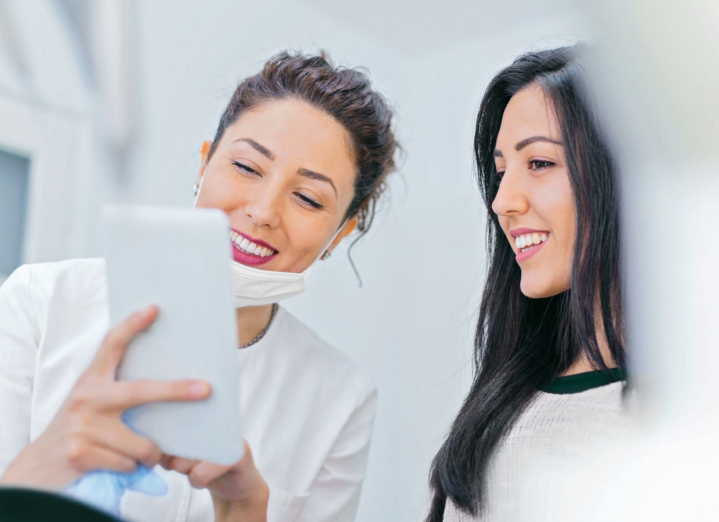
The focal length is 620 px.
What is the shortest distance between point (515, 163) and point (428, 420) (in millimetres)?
397

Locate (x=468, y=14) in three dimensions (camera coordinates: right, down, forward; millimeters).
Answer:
(152, -343, 867)

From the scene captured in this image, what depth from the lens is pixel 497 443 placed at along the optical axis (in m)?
0.67

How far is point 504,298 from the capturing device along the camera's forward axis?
765 millimetres

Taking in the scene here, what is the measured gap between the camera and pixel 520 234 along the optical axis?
0.70 metres

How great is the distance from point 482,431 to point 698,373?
0.23m

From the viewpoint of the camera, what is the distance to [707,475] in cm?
54

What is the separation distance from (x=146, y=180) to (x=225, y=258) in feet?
1.26

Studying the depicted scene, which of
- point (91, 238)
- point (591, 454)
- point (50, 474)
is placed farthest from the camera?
point (91, 238)

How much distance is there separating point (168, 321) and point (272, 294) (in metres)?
0.32

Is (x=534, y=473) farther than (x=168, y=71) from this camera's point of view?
No

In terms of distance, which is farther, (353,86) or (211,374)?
(353,86)

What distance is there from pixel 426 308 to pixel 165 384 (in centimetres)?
50

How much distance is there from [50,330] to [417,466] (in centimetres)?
52

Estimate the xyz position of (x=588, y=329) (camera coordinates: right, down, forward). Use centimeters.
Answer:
(24, 7, 65)

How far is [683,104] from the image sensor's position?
66cm

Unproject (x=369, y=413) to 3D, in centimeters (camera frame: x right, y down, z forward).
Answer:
(1, 24, 98)

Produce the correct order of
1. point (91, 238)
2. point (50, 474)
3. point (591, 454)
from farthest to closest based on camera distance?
point (91, 238)
point (591, 454)
point (50, 474)

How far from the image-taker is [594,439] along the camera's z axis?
1.98 feet

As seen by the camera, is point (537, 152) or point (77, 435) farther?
point (537, 152)

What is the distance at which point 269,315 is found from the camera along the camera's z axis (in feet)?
3.14

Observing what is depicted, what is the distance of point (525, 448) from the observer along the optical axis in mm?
642

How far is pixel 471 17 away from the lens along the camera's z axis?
33.9 inches
